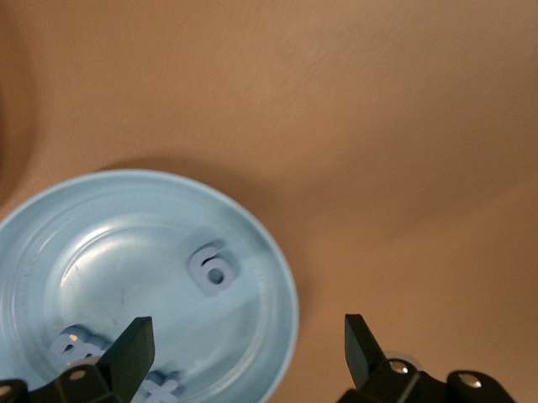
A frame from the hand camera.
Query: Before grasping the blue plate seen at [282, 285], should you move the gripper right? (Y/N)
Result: Y
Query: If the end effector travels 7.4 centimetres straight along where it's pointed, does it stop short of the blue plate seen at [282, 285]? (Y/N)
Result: N
